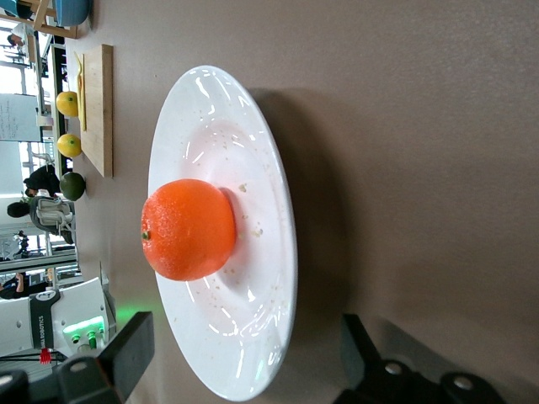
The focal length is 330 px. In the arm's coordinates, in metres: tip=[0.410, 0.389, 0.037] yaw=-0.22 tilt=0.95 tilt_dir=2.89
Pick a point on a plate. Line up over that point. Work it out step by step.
Plate: pixel (231, 317)
Spot straight below the gripper: (313, 301)
Gap right in the image ≈ -0.078 m
Gap up in the image ≈ -0.035 m
Image right, in the arm's axes = (cos(yaw), sin(yaw)) = (cos(-0.22), sin(-0.22)) = (0.976, -0.218)
Image up, in the arm's axes = (-sin(yaw), cos(yaw)) = (0.218, 0.976)
Move = gap right * image right + gap up * image up = -0.078 * (0.976, -0.218) + (-0.035) * (0.218, 0.976) = (-0.084, -0.017) m
Goal = tip + move = (0.410, 0.389) + (-0.084, -0.017) = (0.326, 0.372) m
Distance to move = sqrt((-0.084)^2 + (-0.017)^2) = 0.086 m
Lined up already (within 0.02 m)? 0.086 >= 0.02, so no
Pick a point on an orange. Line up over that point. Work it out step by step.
Orange: pixel (188, 227)
Spot straight below the gripper: (313, 301)
Gap right in the image ≈ -0.069 m
Gap up in the image ≈ 0.040 m
Image right, in the arm's axes = (cos(yaw), sin(yaw)) = (cos(-0.22), sin(-0.22)) = (0.976, -0.218)
Image up, in the arm's axes = (-sin(yaw), cos(yaw)) = (0.218, 0.976)
Move = gap right * image right + gap up * image up = -0.069 * (0.976, -0.218) + 0.040 * (0.218, 0.976) = (-0.059, 0.054) m
Goal = tip + move = (0.410, 0.389) + (-0.059, 0.054) = (0.351, 0.443) m
Distance to move = sqrt((-0.059)^2 + 0.054^2) = 0.080 m
Lined up already (within 0.02 m)? 0.080 >= 0.02, so no
